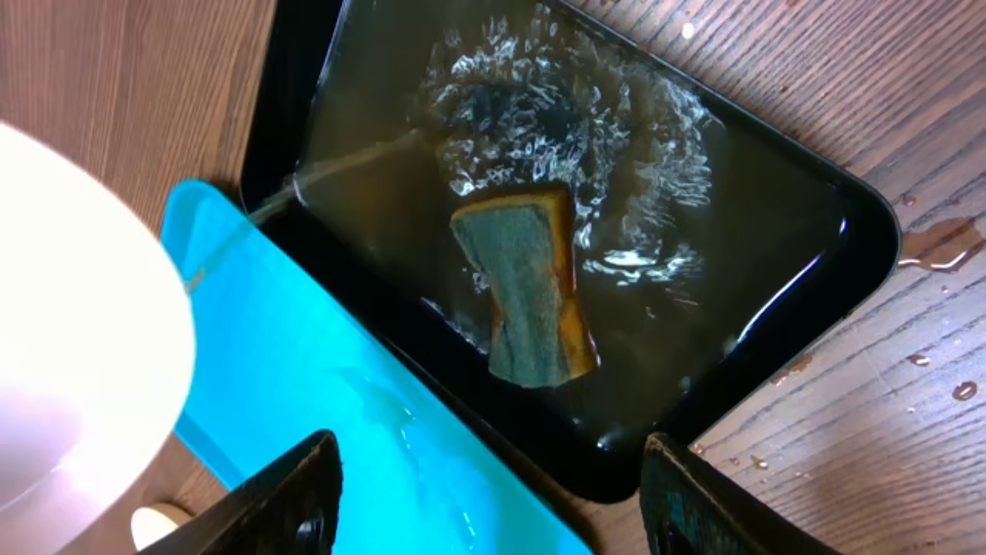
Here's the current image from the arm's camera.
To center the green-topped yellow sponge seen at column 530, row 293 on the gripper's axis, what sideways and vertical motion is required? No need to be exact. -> You'd move 2 cm right and 4 cm down.
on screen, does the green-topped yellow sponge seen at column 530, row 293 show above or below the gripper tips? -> In the image, the green-topped yellow sponge seen at column 530, row 293 is above the gripper tips.
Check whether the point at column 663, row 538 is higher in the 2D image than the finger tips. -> No.
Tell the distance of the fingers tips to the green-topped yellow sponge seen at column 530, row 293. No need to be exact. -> Around 15 cm, I'd say.
